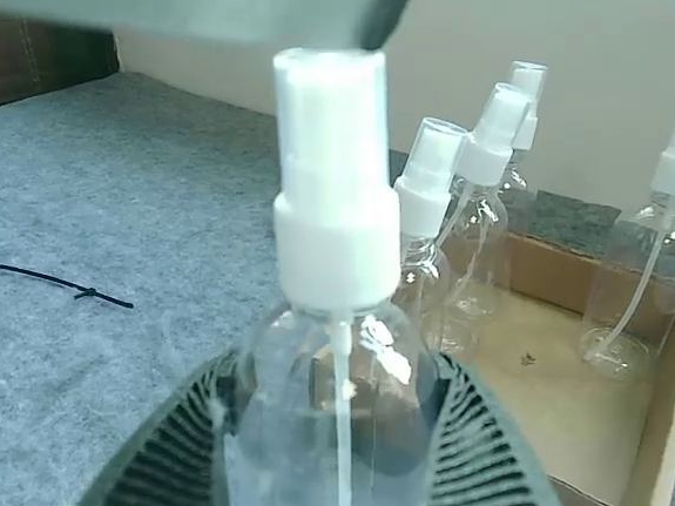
Is the distance from the camera to the surface at (x=453, y=214) smaller than the distance from the camera to the surface at (x=75, y=341)? Answer yes or no.

yes

Measured from the camera, is the surface at (x=90, y=74) farther than the surface at (x=207, y=203)? Answer yes or no.

yes

Which of the surface at (x=110, y=392) and the surface at (x=436, y=155) is at the greater distance from the camera?

the surface at (x=110, y=392)

